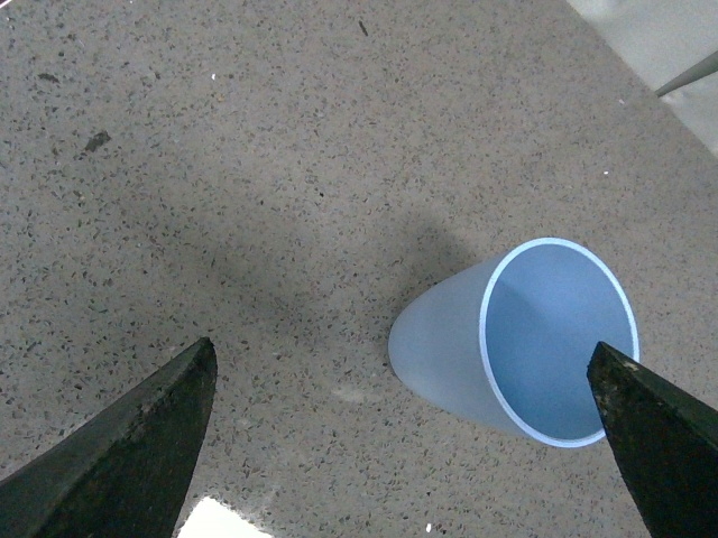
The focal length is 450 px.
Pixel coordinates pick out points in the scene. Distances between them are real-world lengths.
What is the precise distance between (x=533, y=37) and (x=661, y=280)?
22.2 cm

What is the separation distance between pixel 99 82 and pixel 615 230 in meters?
0.359

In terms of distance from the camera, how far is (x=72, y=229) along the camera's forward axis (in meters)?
0.206

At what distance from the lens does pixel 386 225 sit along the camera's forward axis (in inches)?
10.58

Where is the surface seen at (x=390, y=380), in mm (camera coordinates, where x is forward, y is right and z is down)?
(250, 18, 58)

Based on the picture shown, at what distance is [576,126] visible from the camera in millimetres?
356

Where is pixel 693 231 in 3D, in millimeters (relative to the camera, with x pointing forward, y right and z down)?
(386, 292, -39)

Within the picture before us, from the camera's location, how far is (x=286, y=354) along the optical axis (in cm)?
23.2

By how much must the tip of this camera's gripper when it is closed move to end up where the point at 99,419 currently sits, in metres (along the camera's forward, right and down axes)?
(-0.029, -0.052, 0.002)

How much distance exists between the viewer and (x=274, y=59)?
265 mm

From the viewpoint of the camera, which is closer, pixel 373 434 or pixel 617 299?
pixel 617 299

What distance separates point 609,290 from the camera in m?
0.185

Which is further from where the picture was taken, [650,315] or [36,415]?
[650,315]

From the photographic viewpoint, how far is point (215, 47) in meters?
0.252

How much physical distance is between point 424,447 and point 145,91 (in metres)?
0.244

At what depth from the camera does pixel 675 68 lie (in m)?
0.383

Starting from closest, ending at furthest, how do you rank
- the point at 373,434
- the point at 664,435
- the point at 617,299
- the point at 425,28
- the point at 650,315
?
the point at 664,435 < the point at 617,299 < the point at 373,434 < the point at 425,28 < the point at 650,315

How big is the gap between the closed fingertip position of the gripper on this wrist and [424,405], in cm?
16.4

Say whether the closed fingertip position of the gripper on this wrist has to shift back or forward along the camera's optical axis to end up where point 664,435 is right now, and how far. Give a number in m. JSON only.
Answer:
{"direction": "back", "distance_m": 0.023}

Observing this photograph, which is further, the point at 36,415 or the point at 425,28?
the point at 425,28

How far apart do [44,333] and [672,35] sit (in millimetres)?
484

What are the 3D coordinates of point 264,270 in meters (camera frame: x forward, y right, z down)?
(0.236, -0.050, -0.003)

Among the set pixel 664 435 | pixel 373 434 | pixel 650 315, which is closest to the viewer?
pixel 664 435

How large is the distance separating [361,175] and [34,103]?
168mm

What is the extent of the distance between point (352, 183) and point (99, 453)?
220mm

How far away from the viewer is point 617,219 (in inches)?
13.84

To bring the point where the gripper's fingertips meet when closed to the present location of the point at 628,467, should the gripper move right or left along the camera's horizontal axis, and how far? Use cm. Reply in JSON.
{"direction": "right", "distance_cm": 4.5}
